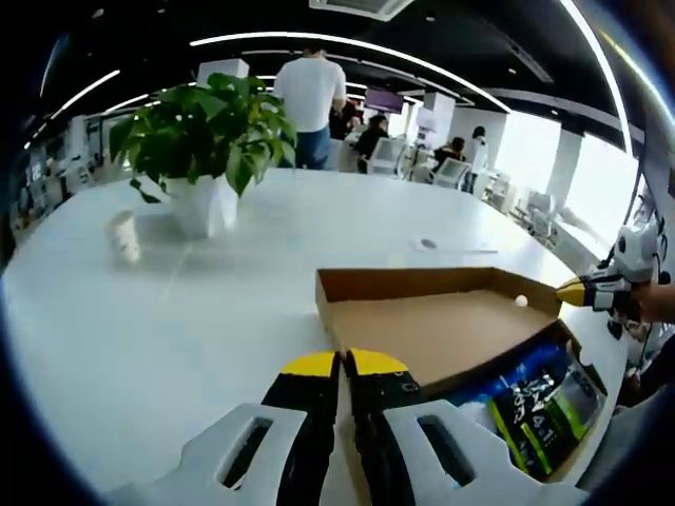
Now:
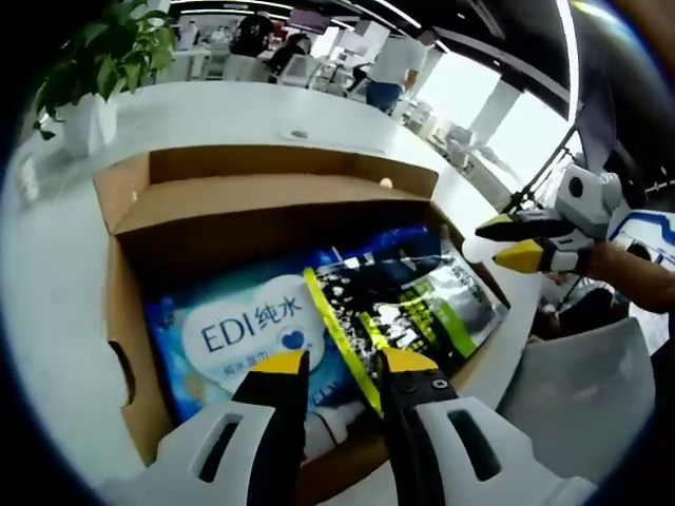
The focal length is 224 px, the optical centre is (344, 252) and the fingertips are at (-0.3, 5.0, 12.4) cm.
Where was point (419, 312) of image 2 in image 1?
[555, 414]
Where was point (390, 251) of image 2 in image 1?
[536, 371]
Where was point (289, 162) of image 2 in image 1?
[441, 283]
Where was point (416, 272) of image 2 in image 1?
[553, 385]
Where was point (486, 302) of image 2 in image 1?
[593, 395]
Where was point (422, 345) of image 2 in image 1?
[556, 437]
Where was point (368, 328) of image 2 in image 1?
[526, 433]
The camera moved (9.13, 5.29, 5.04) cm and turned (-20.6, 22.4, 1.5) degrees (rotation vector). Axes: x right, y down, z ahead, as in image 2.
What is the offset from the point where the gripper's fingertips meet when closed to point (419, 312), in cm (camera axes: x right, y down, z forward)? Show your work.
Match in image 1: (555, 414)
Lens distortion: too large to triangulate
Estimated depth ≈ 15.8 cm
Right of the camera ≈ 5.6 cm
Down from the camera ≈ 4.5 cm
Offset = (right, down, depth) - fingertips = (5.6, 4.5, 15.8) - (-0.3, 5.0, 12.4) = (5.9, -0.5, 3.4) cm
If I closed now, would that point be between the fingertips? no
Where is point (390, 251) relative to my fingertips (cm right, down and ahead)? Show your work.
Match in image 1: (536, 371)
Lens distortion: too large to triangulate
Estimated depth ≈ 19.7 cm
Right of the camera = (x - centre x) * depth / focal length = (390 - 344) * 19.7 / 224 = 4.0 cm
Down from the camera = (y - centre y) * depth / focal length = (251 - 252) * 19.7 / 224 = -0.1 cm
Offset = (right, down, depth) - fingertips = (4.0, -0.1, 19.7) - (-0.3, 5.0, 12.4) = (4.3, -5.1, 7.3) cm
If I closed now, would that point be between the fingertips? no
